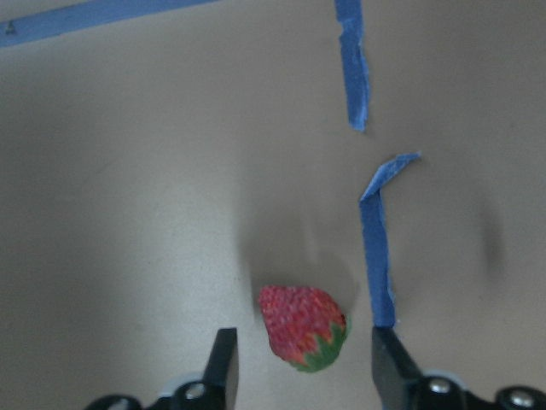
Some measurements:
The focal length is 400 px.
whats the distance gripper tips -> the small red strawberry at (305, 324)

1.7 centimeters.

